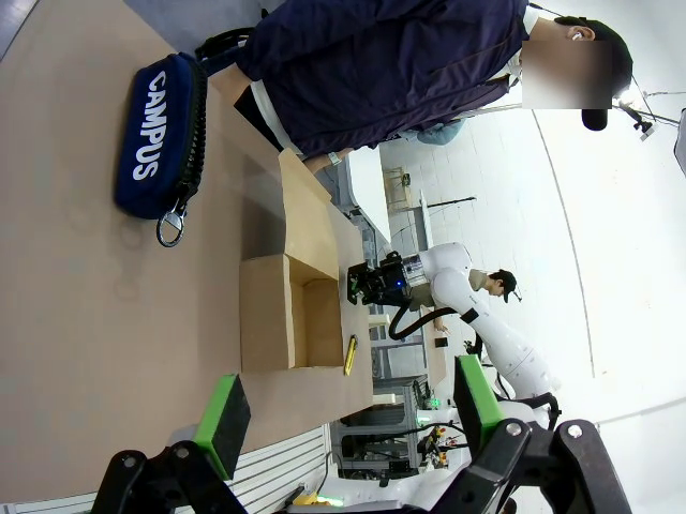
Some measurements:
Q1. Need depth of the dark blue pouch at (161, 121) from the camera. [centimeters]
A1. approximately 40.0 cm

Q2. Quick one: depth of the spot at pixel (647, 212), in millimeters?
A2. approximately 3536 mm

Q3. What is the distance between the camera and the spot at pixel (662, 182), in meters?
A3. approximately 3.482 m

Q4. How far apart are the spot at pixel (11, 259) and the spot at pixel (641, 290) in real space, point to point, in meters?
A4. approximately 4.838 m

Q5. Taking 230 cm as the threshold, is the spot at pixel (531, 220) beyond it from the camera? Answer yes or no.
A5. yes

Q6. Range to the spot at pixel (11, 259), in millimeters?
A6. approximately 255 mm

